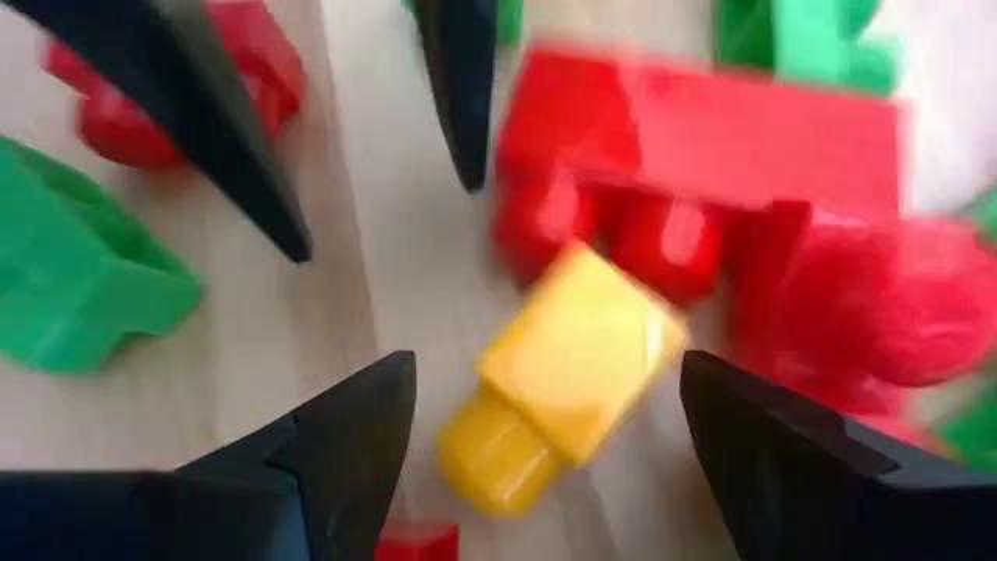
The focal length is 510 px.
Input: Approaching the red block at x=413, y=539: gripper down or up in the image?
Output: down
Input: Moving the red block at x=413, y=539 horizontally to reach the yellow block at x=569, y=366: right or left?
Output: right
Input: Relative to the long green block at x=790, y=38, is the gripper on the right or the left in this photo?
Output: left
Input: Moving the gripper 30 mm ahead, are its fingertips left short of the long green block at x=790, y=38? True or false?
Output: true
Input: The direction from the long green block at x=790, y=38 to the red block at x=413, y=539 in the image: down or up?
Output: down
